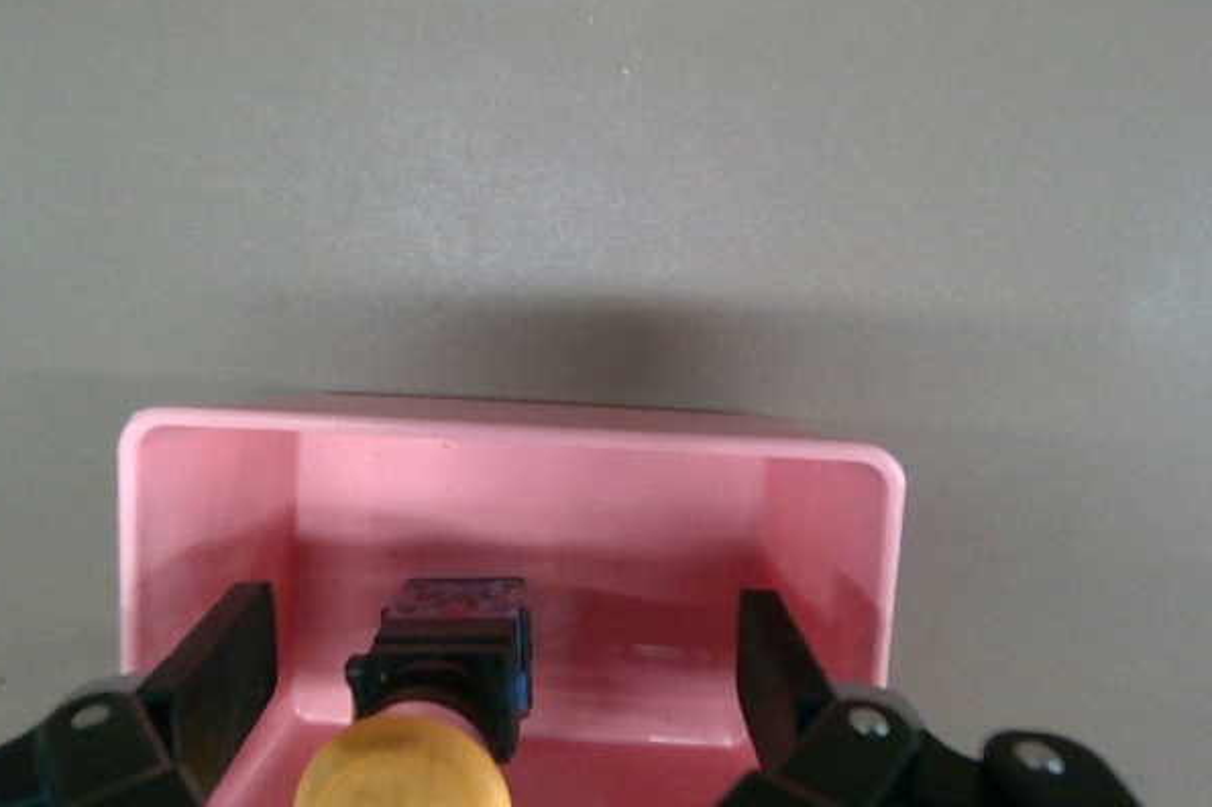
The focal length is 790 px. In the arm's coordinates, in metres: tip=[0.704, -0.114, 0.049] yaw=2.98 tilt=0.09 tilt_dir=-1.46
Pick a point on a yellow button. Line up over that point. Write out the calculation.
Yellow button: pixel (418, 742)
Going straight down, the gripper lands at: (529, 534)
Gap right in the image ≈ -0.015 m
Gap up in the image ≈ -0.014 m
Image right, in the arm's axes = (cos(yaw), sin(yaw)) = (cos(2.98), sin(2.98)) = (-0.987, 0.161)
Image up, in the arm's axes = (-sin(yaw), cos(yaw)) = (-0.161, -0.987)
Move = gap right · image right + gap up · image up = -0.015 · (-0.987, 0.161) + (-0.014) · (-0.161, -0.987) = (0.017, 0.011) m
New position = tip + move = (0.704, -0.114) + (0.017, 0.011) = (0.721, -0.103) m
Distance to move = √(0.017² + 0.011²) = 0.02025 m
Lined up already (within 0.02 m)? 0.02025 ≥ 0.02, so no
